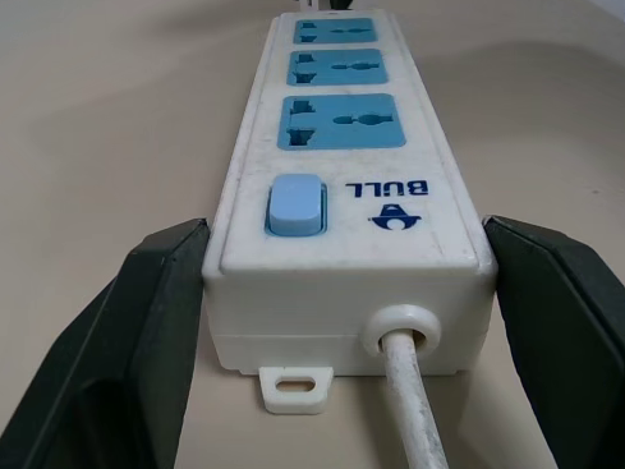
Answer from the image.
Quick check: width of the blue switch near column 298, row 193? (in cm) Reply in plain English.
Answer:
I'd estimate 1.1 cm.
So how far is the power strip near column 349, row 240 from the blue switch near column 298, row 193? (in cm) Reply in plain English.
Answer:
Straight line: 1.5 cm.
